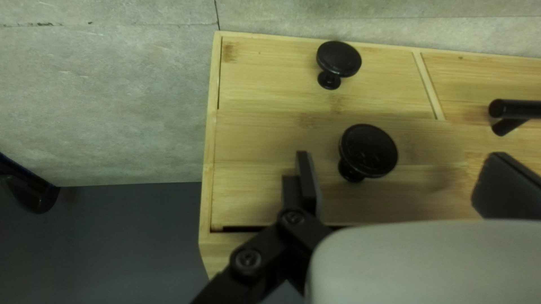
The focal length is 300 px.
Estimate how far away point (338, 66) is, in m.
0.195
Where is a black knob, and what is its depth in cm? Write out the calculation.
Pixel: (339, 60)
Edges: (337, 41), (340, 83)
Apparent span = sqrt((340 - 337)^2 + (83 - 41)^2) = 42 px
Real span ≈ 2.9 cm
Distance from the camera = focal length * real span / apparent span = 300 * 2.9 / 42 = 20.7 cm
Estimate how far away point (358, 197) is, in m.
0.167
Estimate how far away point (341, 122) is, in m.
0.196
